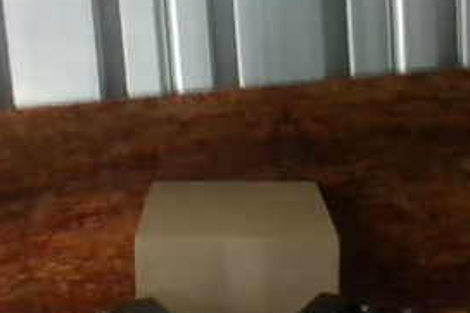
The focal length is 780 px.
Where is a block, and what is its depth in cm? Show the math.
Position in the image: (235, 241)
Edge pixels: (135, 259), (337, 259)
Size in the image = 337 - 135 = 202 px
Physical size ≈ 4.9 cm
Distance from the camera = focal length · physical size / size in the image = 780 · 4.9 / 202 = 18.9 cm
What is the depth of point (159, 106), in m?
0.28
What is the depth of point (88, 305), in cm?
28.5
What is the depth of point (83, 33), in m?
0.28
